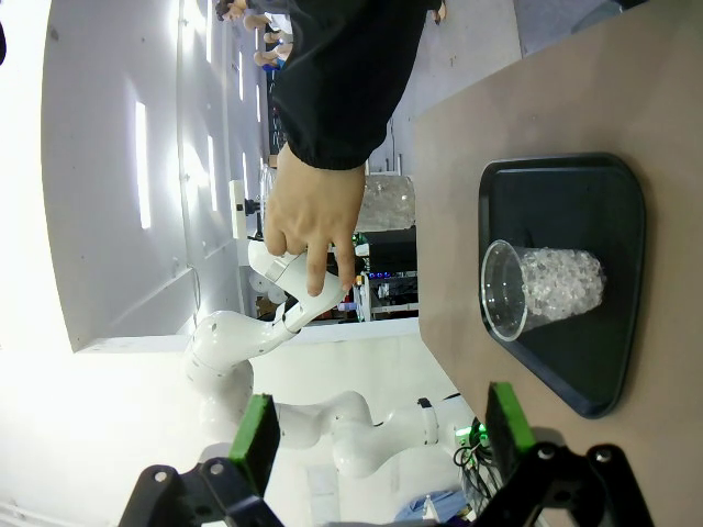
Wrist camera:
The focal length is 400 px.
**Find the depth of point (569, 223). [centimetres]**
38.8 cm.

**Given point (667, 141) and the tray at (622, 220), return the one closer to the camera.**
Point (667, 141).

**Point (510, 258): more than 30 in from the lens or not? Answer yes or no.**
No.

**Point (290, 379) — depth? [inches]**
43.0 in.

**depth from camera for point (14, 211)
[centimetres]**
113.0 cm.

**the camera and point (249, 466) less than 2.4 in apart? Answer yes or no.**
No.

